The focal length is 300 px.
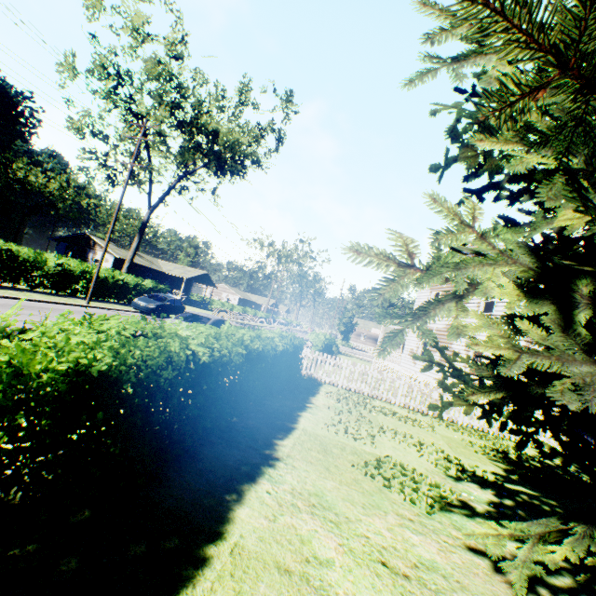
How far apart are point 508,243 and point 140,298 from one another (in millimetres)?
22682

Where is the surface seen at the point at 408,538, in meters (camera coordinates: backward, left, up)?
(-3.94, -1.46, -3.18)

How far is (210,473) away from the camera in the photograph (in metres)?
4.20

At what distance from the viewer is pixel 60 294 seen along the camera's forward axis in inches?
735

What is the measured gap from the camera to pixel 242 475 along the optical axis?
4.37 meters

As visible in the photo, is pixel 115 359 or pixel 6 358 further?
pixel 115 359

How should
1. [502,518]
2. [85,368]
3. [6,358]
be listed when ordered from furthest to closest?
[502,518] → [85,368] → [6,358]

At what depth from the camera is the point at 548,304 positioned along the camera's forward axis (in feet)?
9.97

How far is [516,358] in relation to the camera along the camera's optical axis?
3084mm

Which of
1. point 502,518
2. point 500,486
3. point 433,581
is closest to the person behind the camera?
point 433,581

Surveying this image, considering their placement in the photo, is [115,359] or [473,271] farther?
[473,271]

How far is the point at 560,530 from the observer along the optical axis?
12.8ft

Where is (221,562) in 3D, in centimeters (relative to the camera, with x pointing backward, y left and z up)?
(-282, 73, -250)

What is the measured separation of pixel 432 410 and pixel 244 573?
4.23 meters

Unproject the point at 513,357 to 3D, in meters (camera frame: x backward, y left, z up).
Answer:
(-3.29, -2.38, -0.65)

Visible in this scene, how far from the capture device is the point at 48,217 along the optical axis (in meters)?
76.1

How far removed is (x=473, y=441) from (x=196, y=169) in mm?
29626

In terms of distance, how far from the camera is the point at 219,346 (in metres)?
4.64

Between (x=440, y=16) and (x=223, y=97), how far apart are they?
25.3 metres

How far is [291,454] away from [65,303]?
16285 mm

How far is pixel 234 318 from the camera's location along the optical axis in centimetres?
4638

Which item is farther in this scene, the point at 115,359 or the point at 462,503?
the point at 462,503

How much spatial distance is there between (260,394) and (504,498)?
5.48 m
